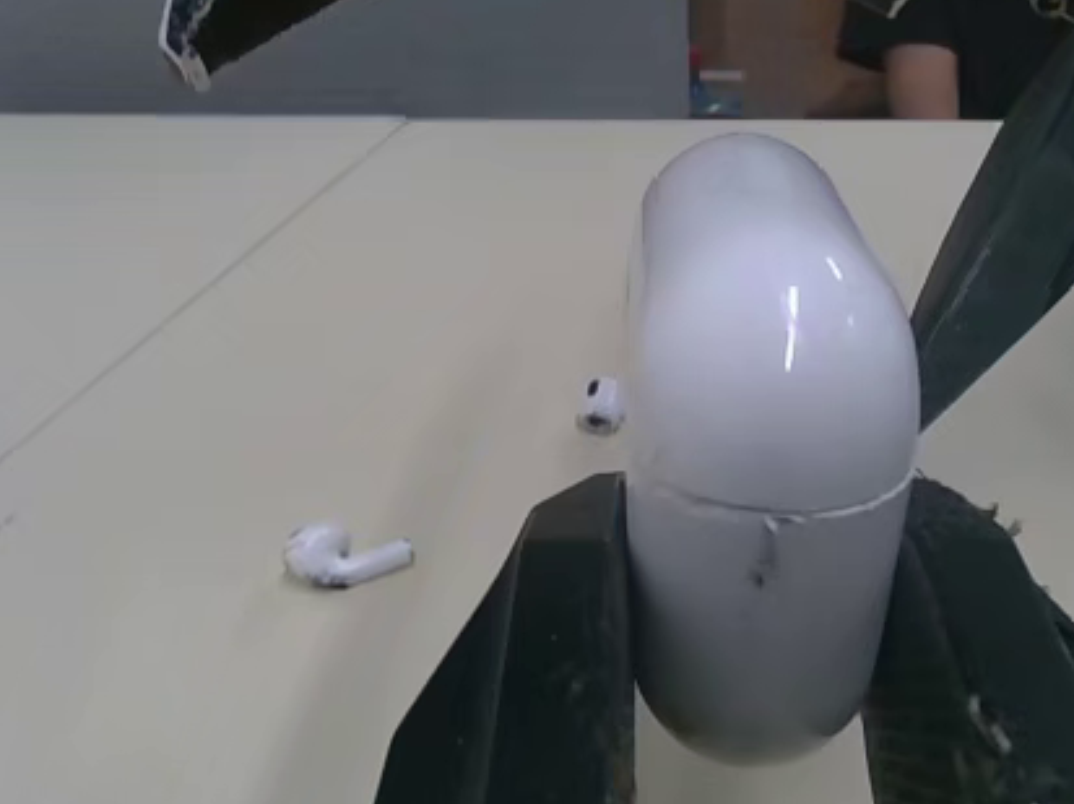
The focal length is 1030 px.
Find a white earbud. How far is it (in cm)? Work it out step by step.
Location: (318, 550)
Endpoints: (284, 555), (412, 555)
Apparent size = 412 − 284 = 128 px
Physical size ≈ 3.0 cm
Distance from the camera = focal length × physical size ÷ apparent size = 1030 × 3.0 ÷ 128 = 24.1 cm
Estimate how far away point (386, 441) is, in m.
0.306
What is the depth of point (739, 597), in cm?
7.1
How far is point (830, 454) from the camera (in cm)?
6.7
